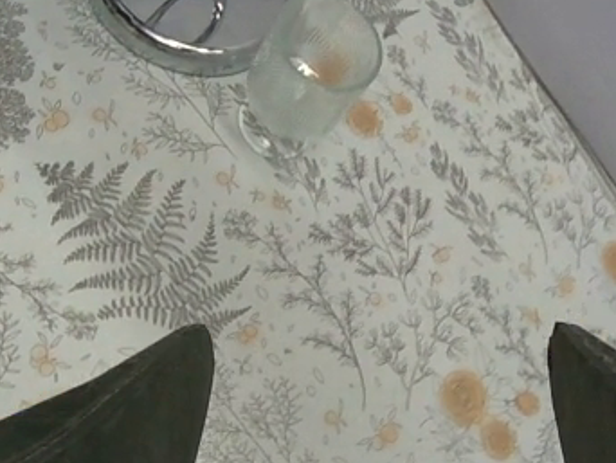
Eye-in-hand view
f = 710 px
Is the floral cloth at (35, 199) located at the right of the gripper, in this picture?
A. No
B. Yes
A
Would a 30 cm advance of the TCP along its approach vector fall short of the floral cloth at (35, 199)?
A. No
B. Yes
A
